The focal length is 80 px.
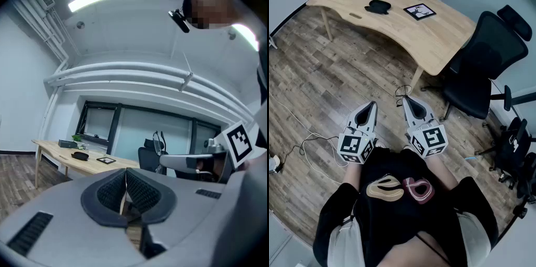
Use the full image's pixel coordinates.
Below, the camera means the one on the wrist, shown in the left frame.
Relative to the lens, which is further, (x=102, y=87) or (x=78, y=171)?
(x=102, y=87)

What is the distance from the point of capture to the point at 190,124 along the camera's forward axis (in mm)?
1593

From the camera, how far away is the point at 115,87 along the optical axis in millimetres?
1396

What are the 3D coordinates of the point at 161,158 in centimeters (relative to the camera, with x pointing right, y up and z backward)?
(5.8, -5.3, -15.9)

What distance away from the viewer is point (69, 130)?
1.383 metres

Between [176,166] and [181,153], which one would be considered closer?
[176,166]

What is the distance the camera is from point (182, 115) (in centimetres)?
157.7

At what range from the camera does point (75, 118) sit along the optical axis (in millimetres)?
1521

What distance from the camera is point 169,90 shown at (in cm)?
123.4

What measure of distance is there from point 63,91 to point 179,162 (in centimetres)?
274.5

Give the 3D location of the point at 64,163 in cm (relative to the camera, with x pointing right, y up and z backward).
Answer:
(-56.4, -26.0, -48.7)

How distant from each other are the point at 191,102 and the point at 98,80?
1837mm

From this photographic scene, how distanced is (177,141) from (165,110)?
69.2cm

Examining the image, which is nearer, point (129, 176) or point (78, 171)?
point (129, 176)

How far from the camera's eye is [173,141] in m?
1.575

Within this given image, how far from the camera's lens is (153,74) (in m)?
1.045

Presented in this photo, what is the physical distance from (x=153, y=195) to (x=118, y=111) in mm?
1706

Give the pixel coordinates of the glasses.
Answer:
[159, 142]
